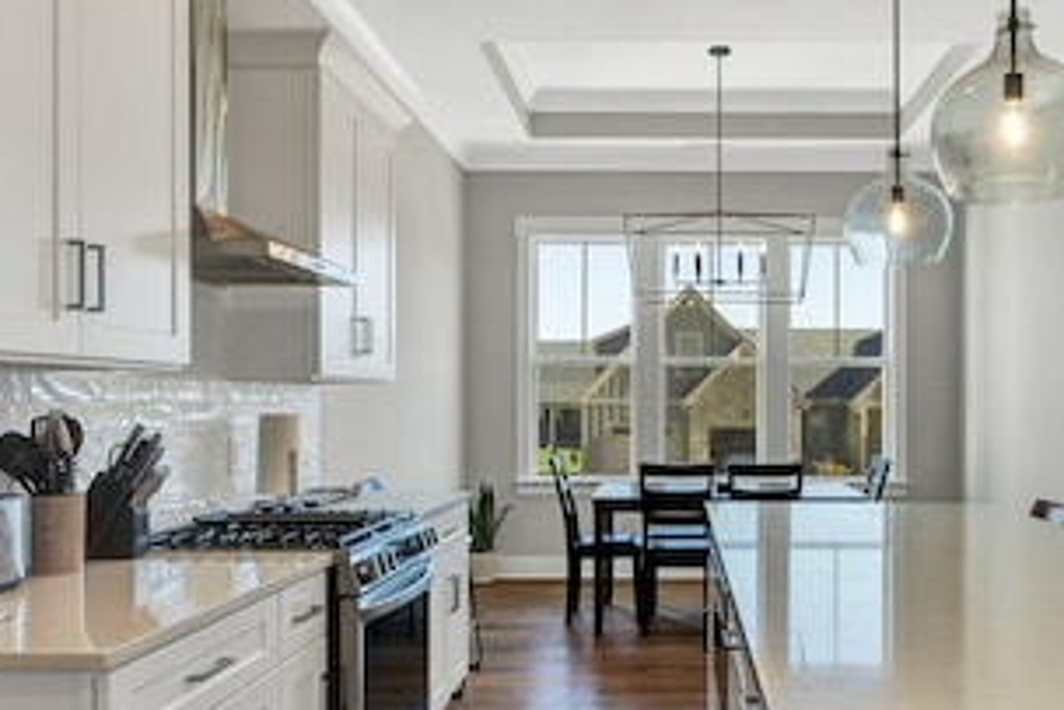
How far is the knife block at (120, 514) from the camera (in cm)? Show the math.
Endpoints: (111, 469), (111, 560)
Physical size ~ 22.5 cm
Size in pixels = 560 - 469 = 91 px
Focal length ~ 1000 px
Distance from the camera = focal length * physical size / size in pixels = 1000 * 22.5 / 91 = 247.3 cm
